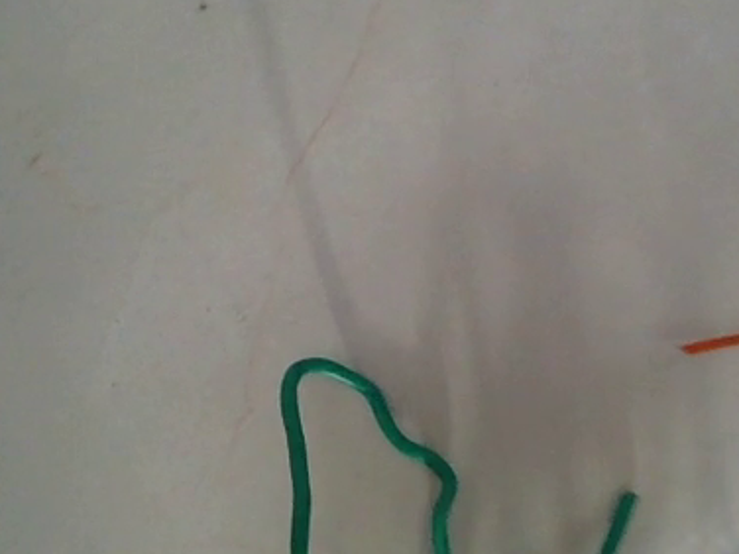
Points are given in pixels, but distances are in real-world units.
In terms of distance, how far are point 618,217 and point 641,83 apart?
0.88 inches

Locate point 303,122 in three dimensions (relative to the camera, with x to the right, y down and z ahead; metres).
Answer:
(-0.011, -0.026, 0.135)

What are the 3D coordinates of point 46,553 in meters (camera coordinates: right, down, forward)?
(-0.059, 0.051, 0.146)

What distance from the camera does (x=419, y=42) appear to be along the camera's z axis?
13.1 cm

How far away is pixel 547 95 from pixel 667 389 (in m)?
0.054

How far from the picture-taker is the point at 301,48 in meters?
0.134

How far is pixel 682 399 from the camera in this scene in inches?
4.99

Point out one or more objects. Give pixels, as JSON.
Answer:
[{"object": "loose green cable", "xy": [439, 531]}]

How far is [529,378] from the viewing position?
131 mm

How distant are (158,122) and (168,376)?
4.4cm

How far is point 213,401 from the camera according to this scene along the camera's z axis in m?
0.139

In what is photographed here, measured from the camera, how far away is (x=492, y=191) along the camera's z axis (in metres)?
0.130

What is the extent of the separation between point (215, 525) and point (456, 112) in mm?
85

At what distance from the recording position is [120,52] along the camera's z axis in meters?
0.139

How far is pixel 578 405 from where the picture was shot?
129 mm
